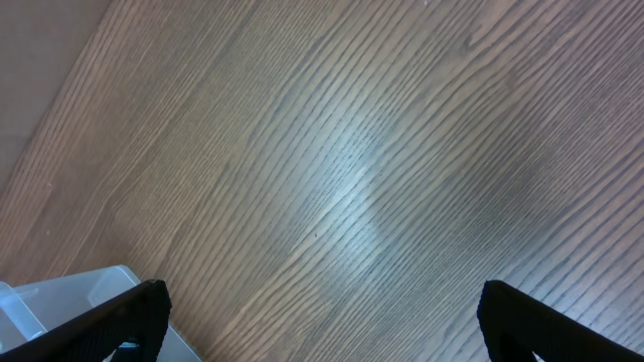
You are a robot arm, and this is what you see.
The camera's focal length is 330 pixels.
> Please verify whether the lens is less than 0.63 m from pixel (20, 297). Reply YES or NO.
YES
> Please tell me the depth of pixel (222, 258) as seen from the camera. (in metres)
It's 0.38 m away.
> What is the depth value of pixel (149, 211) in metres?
Somewhere near 0.40 m.
